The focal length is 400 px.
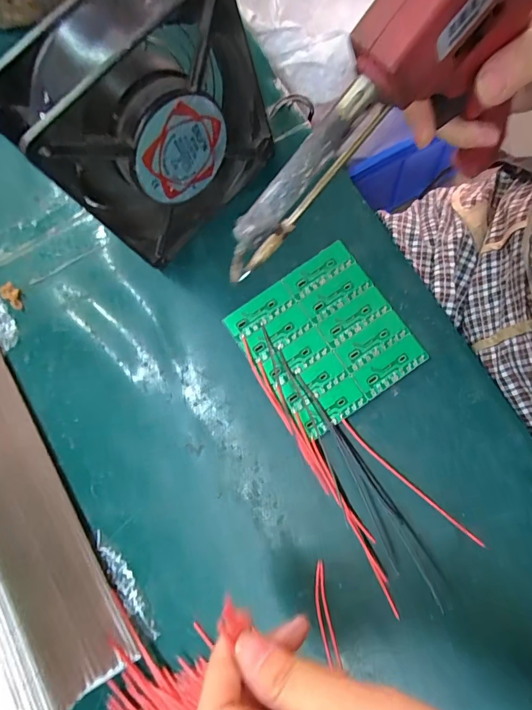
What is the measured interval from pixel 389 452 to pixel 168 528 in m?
0.146

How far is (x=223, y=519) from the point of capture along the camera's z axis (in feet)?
0.840

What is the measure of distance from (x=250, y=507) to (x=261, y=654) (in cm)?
9.4

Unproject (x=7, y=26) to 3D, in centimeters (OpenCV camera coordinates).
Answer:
(-18.9, -24.9, 36.0)

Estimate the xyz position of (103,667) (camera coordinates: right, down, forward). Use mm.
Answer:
(-84, 172, 230)

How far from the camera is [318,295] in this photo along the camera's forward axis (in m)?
0.265

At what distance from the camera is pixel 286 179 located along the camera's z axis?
17.2cm

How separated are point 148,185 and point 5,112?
2.45 inches

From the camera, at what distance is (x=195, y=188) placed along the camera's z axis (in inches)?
10.46

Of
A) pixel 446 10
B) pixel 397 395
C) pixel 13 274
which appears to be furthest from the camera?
pixel 13 274

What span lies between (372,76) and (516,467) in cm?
22.1

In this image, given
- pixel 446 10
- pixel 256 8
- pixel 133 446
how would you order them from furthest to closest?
1. pixel 256 8
2. pixel 133 446
3. pixel 446 10

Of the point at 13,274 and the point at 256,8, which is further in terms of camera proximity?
the point at 256,8

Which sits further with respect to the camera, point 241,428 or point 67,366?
point 67,366

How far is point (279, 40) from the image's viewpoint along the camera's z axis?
27.12 inches

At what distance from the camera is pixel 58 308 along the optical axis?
304mm

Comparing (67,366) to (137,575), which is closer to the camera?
(137,575)

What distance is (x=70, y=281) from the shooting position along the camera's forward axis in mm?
306

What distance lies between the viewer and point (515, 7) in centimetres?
15.7

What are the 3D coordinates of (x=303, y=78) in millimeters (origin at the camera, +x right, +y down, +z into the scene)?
(75, -458, 689)

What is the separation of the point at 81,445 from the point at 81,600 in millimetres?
91

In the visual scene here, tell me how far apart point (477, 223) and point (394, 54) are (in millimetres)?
260

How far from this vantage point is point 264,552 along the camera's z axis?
0.249m
